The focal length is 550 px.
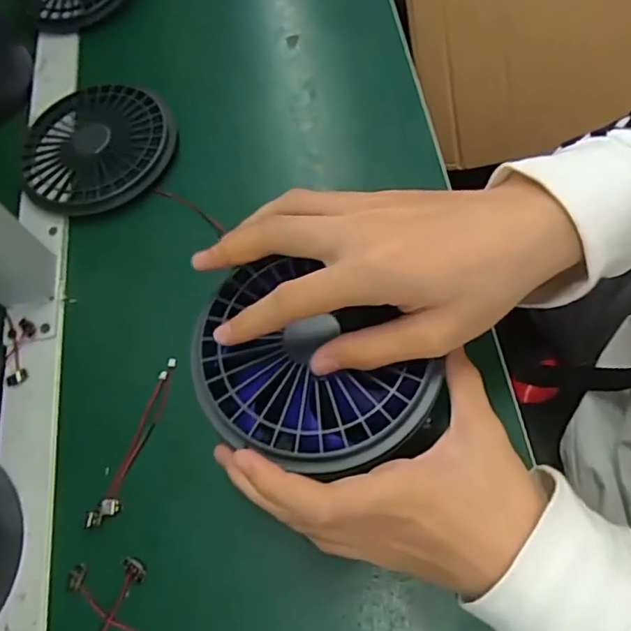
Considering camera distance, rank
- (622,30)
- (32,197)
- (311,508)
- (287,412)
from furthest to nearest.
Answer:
(622,30) > (32,197) > (287,412) > (311,508)

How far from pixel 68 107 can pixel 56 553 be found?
35.8 centimetres

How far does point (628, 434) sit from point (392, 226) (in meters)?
0.285

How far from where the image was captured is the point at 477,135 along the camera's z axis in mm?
671

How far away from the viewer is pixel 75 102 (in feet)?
1.551

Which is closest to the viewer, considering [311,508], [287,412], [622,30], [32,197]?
[311,508]

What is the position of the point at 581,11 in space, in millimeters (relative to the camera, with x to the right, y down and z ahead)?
(276, -316, 571)

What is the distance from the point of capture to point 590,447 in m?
0.447

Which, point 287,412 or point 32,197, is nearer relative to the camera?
point 287,412

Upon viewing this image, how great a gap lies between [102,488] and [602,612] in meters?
0.287

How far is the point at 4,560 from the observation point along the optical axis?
0.338 metres

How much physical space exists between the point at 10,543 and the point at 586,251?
0.372 metres

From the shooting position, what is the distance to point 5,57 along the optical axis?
1.667 ft

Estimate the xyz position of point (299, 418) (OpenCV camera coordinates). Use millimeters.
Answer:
(-8, 52, 275)

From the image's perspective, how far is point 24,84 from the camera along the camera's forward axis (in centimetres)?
52.0

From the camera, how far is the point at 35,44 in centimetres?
52.9

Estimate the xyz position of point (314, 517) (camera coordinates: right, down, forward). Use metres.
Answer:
(0.000, 0.088, 0.240)

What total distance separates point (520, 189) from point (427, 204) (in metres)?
0.045

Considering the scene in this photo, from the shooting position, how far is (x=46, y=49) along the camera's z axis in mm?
522

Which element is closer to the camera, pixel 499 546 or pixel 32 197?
pixel 499 546

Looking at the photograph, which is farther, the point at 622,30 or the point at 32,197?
the point at 622,30

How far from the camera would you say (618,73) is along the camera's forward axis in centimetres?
61.1

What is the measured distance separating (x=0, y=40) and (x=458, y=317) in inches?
19.78
